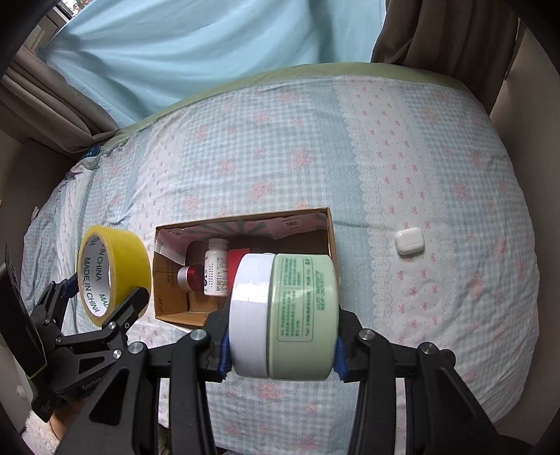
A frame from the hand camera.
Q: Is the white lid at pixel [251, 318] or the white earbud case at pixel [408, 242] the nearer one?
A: The white lid.
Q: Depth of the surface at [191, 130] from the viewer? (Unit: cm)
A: 51.9 cm.
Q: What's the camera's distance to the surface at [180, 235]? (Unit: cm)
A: 39.2 cm.
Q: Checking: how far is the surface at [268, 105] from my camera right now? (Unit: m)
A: 0.472 m.
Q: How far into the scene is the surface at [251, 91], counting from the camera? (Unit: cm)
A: 49.3 cm.
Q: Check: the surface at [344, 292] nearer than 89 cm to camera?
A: Yes.
